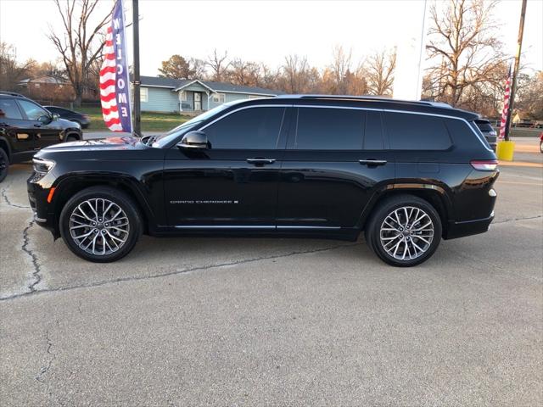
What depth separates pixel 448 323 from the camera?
3.49 meters

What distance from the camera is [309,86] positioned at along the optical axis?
78312 mm

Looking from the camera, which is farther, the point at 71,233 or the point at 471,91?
the point at 471,91

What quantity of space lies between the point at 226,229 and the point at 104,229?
1.32 metres

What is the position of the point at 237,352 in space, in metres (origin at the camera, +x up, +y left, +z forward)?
(-1.08, 0.24, 2.94)

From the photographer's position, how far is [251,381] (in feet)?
8.57

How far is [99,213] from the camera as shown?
14.5 ft

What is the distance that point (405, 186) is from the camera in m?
4.67

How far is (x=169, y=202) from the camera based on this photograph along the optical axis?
4477 millimetres

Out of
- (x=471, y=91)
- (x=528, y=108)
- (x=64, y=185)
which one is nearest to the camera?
(x=64, y=185)

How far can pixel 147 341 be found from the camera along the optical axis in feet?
9.93

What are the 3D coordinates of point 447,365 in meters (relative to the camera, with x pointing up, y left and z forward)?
(-1.15, -1.25, 2.88)

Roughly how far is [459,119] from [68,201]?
14.9 ft

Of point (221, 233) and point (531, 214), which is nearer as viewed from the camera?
point (221, 233)

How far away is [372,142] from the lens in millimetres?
4656

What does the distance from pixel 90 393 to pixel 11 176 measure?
895 centimetres

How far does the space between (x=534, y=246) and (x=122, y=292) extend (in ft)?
18.1

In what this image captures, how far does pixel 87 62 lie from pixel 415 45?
1794 inches

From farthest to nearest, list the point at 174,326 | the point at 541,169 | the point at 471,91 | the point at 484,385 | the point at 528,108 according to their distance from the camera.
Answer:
1. the point at 528,108
2. the point at 471,91
3. the point at 541,169
4. the point at 174,326
5. the point at 484,385

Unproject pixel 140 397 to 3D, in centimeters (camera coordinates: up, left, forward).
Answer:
(-116, 79, 244)

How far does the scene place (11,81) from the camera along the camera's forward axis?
149 feet

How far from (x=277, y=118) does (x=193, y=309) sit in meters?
2.28

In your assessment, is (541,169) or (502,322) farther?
(541,169)
